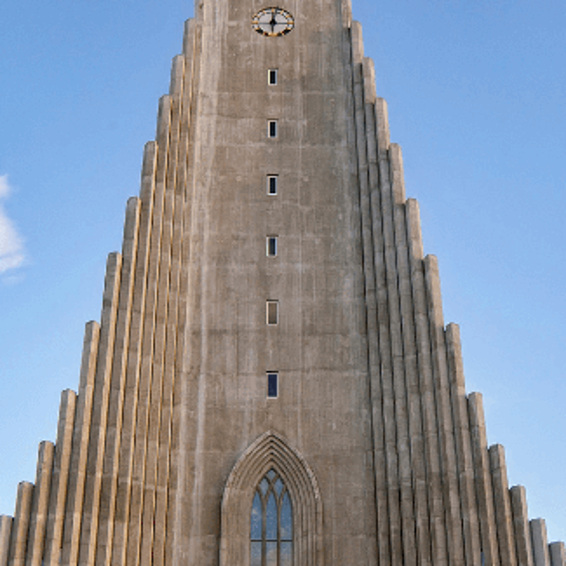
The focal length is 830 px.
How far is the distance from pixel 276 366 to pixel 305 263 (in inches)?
182

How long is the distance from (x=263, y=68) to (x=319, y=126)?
4040 millimetres

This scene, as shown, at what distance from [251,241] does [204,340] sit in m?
4.78

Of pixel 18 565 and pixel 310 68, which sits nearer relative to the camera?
pixel 18 565

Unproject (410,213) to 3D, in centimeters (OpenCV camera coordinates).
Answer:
(494, -263, 3321)

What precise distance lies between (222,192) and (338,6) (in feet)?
37.4

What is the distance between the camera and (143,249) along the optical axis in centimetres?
3276

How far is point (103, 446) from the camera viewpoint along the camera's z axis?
94.7ft

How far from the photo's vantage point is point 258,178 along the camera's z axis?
36336 mm

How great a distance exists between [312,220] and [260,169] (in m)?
3.35

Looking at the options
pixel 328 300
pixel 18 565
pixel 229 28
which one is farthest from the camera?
pixel 229 28

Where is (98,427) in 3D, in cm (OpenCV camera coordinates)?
(-659, 517, 2929)

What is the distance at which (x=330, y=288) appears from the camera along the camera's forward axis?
33.7m

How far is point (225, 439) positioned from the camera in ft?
102

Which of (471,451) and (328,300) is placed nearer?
(471,451)

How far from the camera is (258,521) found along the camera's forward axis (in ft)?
98.7

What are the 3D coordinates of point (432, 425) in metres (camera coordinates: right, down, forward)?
(5.29, 5.06, 29.15)

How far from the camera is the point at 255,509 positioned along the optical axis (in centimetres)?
3027

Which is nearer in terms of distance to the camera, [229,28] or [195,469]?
[195,469]

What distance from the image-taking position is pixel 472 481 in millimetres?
27818

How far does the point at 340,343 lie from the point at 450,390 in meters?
5.05

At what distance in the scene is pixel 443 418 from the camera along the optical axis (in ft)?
95.4

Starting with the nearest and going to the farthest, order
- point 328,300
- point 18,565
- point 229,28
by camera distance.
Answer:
point 18,565 → point 328,300 → point 229,28
